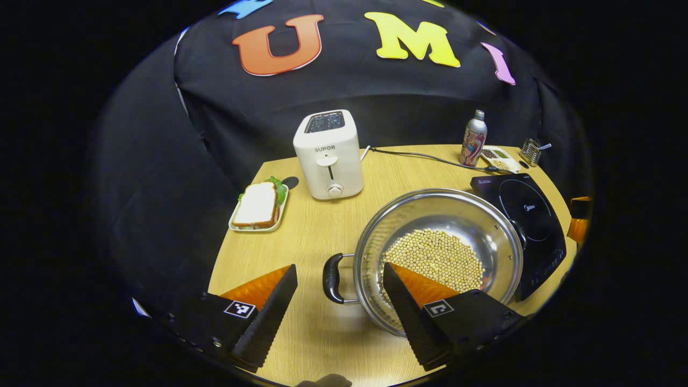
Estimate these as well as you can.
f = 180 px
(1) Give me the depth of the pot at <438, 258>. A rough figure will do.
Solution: 0.23m
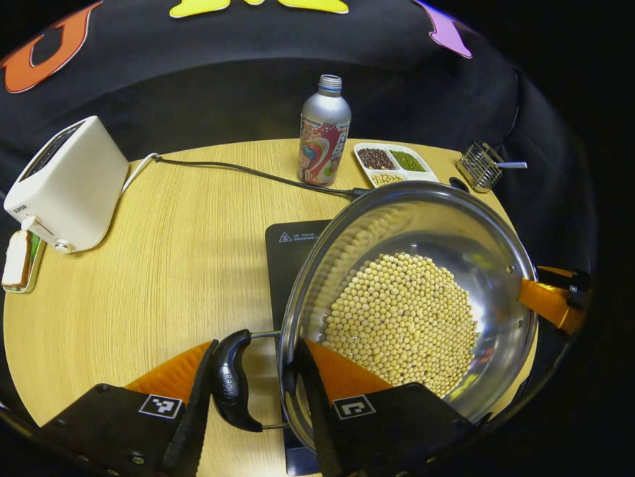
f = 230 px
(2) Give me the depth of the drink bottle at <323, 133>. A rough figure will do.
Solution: 0.24m
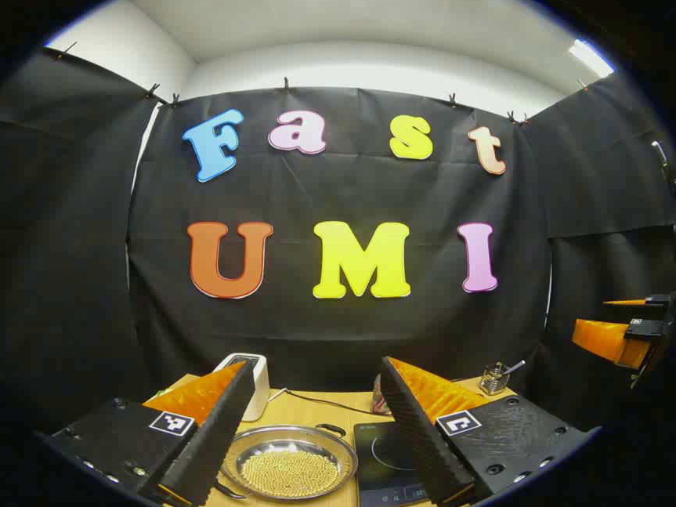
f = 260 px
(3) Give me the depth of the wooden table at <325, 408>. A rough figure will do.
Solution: 0.58m
